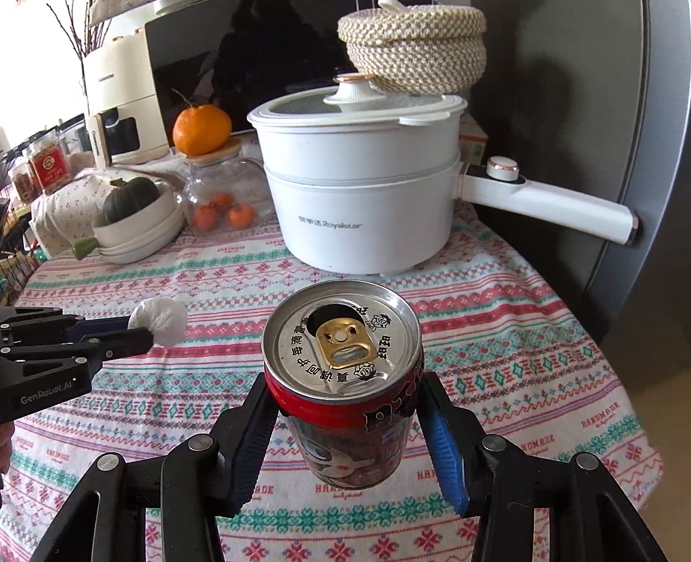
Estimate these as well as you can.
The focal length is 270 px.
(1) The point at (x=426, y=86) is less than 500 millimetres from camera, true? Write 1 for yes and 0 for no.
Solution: 1
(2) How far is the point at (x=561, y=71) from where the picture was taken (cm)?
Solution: 29.4 centimetres.
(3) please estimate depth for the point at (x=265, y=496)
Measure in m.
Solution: Close to 0.170 metres.
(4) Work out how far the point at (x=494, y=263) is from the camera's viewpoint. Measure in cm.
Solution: Looks like 32.8 centimetres.
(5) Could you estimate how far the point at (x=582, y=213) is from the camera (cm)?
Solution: About 25.8 centimetres.
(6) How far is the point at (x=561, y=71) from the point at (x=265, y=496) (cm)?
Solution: It's about 59.6 centimetres.
